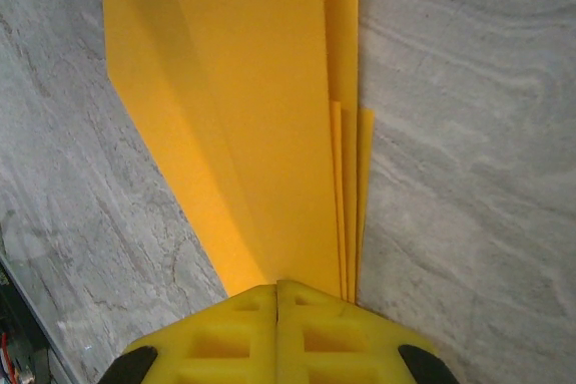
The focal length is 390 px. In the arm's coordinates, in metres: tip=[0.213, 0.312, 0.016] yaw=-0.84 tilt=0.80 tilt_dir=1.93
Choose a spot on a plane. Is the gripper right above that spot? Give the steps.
Plane: at (243, 94)
Going straight down, the gripper lands at: (286, 298)
Gap right in the picture ≈ -0.008 m
Gap up in the picture ≈ 0.049 m
Picture right, in the arm's axes = (cos(yaw), sin(yaw)) = (cos(-0.84), sin(-0.84)) = (0.667, -0.745)
Picture up, in the arm's axes = (-sin(yaw), cos(yaw)) = (0.745, 0.667)
Move = gap right × picture right + gap up × picture up = -0.008 × (0.667, -0.745) + 0.049 × (0.745, 0.667) = (0.031, 0.039) m
Goal = tip + move = (0.213, 0.312) + (0.031, 0.039) = (0.244, 0.351) m
Distance to move = √(0.031² + 0.039²) = 0.050 m
Lined up (within 0.02 m)? 0.050 ≥ 0.02, so no
